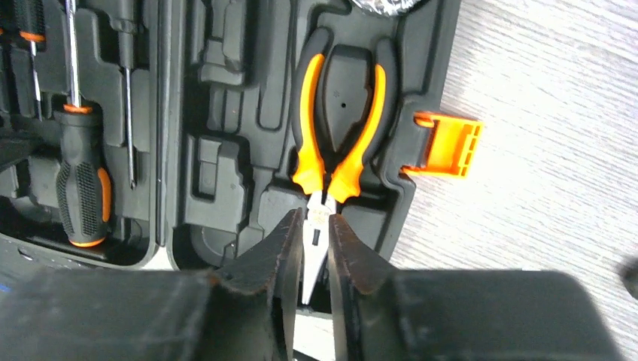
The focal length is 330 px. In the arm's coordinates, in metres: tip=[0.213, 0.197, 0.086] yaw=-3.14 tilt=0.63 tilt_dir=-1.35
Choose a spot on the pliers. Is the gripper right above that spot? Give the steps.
Pliers: at (344, 188)
Spot straight below the gripper: (326, 191)
Error right in the image ≈ 0.010 m
Error up in the image ≈ 0.002 m
Image right, in the arm's axes = (cos(yaw), sin(yaw)) = (cos(-3.14), sin(-3.14)) = (-1.000, -0.002)
Image up, in the arm's axes = (-sin(yaw), cos(yaw)) = (0.002, -1.000)
Move = error right × image right + error up × image up = 0.010 × (-1.000, -0.002) + 0.002 × (0.002, -1.000) = (-0.010, -0.002) m
Goal = tip + move = (0.213, 0.197) + (-0.010, -0.002) = (0.203, 0.195) m
Distance to move = √((-0.010)² + (-0.002)²) = 0.010 m
Lined up (within 0.02 m)? 0.010 < 0.02, so yes
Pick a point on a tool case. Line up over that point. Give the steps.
Tool case: at (214, 195)
Spot straight below the gripper: (326, 191)
Error right in the image ≈ -0.076 m
Error up in the image ≈ -0.011 m
Image right, in the arm's axes = (cos(yaw), sin(yaw)) = (cos(-3.14), sin(-3.14)) = (-1.000, -0.002)
Image up, in the arm's axes = (-sin(yaw), cos(yaw)) = (0.002, -1.000)
Move = error right × image right + error up × image up = -0.076 × (-1.000, -0.002) + (-0.011) × (0.002, -1.000) = (0.076, 0.011) m
Goal = tip + move = (0.213, 0.197) + (0.076, 0.011) = (0.289, 0.208) m
Distance to move = √(0.076² + 0.011²) = 0.077 m
Already lined up (within 0.02 m)? 0.077 ≥ 0.02, so no
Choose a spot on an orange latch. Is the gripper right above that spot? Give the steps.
Orange latch: at (457, 131)
Spot straight below the gripper: (326, 191)
Error right in the image ≈ 0.076 m
Error up in the image ≈ 0.033 m
Image right, in the arm's axes = (cos(yaw), sin(yaw)) = (cos(-3.14), sin(-3.14)) = (-1.000, -0.002)
Image up, in the arm's axes = (-sin(yaw), cos(yaw)) = (0.002, -1.000)
Move = error right × image right + error up × image up = 0.076 × (-1.000, -0.002) + 0.033 × (0.002, -1.000) = (-0.076, -0.033) m
Goal = tip + move = (0.213, 0.197) + (-0.076, -0.033) = (0.137, 0.164) m
Distance to move = √((-0.076)² + (-0.033)²) = 0.083 m
Lined up (within 0.02 m)? 0.083 ≥ 0.02, so no
